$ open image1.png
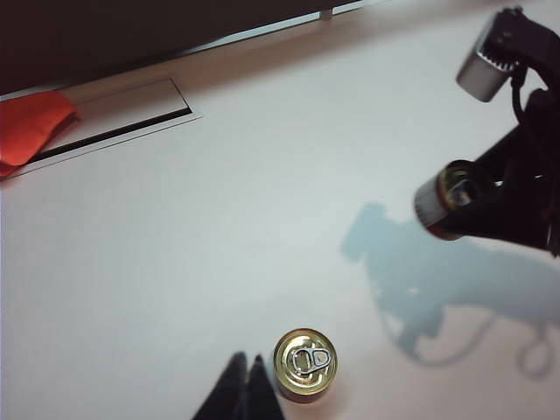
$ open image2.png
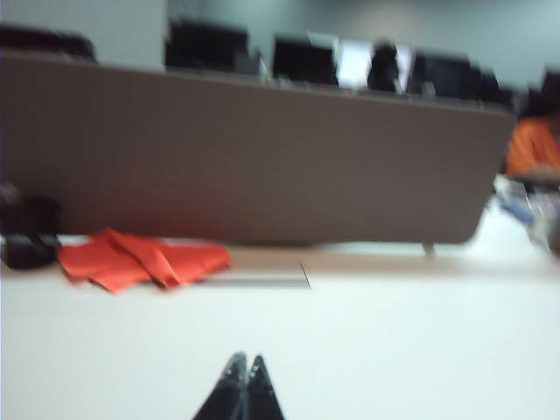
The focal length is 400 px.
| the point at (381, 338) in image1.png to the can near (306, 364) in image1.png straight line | 11cm |
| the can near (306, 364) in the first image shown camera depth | 31cm |
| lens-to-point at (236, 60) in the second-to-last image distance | 66cm |
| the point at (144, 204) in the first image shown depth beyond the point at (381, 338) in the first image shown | 9cm |
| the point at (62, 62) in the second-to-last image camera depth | 57cm |
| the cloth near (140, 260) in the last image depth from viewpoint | 71cm |
